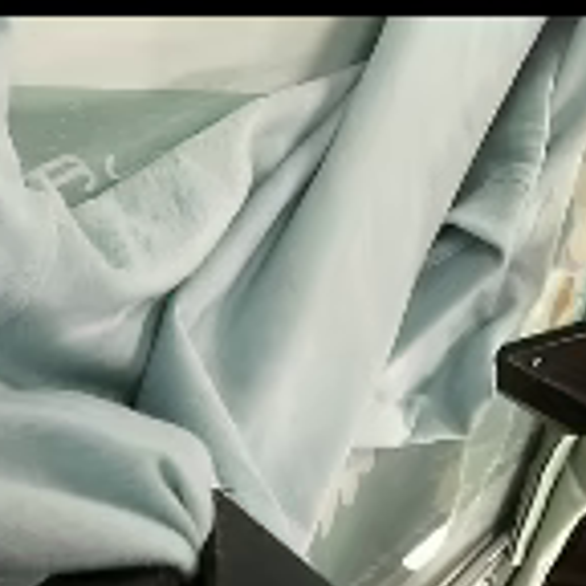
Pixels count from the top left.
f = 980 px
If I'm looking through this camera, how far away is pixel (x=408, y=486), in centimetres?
51.0 centimetres
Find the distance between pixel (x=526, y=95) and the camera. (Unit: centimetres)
35.5 centimetres
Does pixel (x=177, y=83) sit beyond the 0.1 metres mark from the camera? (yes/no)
yes
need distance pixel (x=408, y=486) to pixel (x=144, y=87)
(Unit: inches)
13.0 inches
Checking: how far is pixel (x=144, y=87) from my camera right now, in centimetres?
23.0 centimetres
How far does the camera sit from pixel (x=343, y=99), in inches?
11.2 inches
